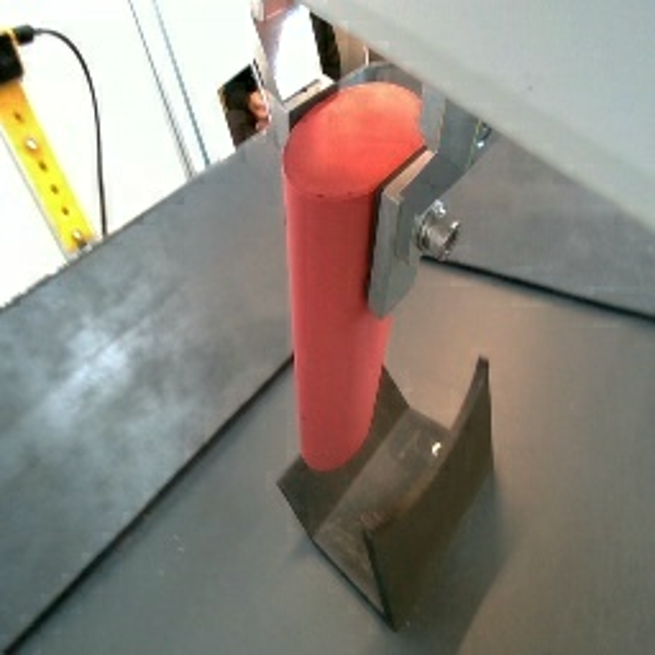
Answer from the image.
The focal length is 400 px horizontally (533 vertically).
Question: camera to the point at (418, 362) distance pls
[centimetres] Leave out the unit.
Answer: 39.3

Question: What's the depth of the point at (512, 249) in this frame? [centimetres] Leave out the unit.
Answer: 42.4

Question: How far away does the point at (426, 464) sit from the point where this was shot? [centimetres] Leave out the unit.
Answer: 30.7

